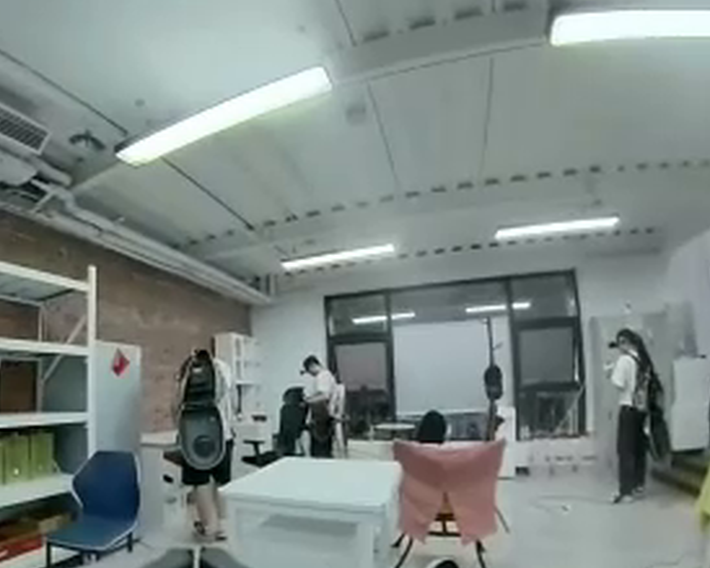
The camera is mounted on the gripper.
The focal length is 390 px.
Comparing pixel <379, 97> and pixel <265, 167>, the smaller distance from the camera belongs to pixel <379, 97>.
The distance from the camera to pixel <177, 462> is 2.71 m.
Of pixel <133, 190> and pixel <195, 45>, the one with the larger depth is pixel <133, 190>.
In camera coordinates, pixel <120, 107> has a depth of 2.04 m.
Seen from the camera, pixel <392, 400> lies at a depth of 5.28 m.
